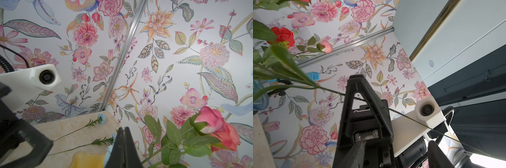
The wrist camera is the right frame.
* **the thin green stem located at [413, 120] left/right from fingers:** right 2.4 cm
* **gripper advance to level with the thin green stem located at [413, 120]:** 7.2 cm
